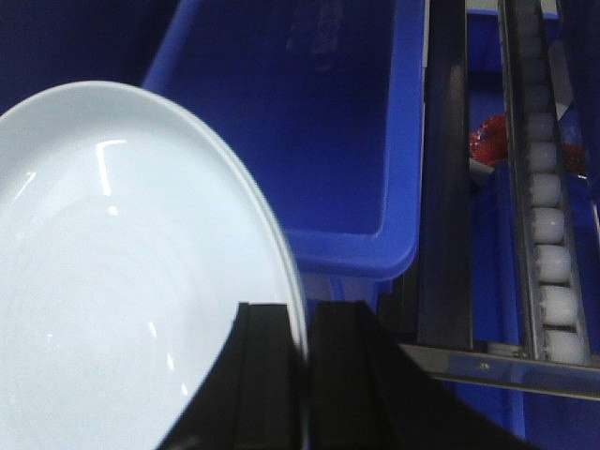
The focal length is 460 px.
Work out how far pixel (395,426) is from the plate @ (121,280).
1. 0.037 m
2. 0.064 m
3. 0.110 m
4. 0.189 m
3.
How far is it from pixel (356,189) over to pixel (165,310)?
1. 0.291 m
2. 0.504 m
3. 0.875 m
1.
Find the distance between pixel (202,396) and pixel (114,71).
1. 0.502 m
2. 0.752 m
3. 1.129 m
1.
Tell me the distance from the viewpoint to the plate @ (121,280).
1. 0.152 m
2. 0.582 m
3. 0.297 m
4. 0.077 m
1.
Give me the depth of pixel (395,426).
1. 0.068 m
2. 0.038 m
1.
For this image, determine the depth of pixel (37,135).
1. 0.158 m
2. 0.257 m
1.
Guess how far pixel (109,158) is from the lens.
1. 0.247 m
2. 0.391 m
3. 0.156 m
3.
